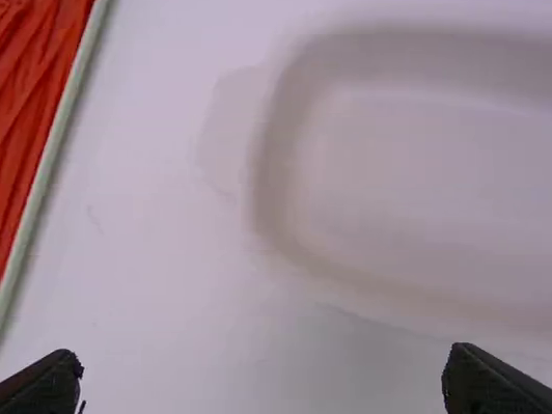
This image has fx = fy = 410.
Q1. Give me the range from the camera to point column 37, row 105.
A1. I'd say 25.6 cm.

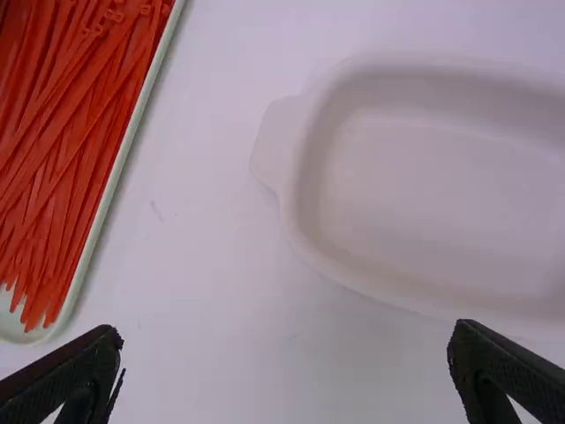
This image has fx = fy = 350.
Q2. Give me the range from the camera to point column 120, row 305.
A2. I'd say 24.9 cm.

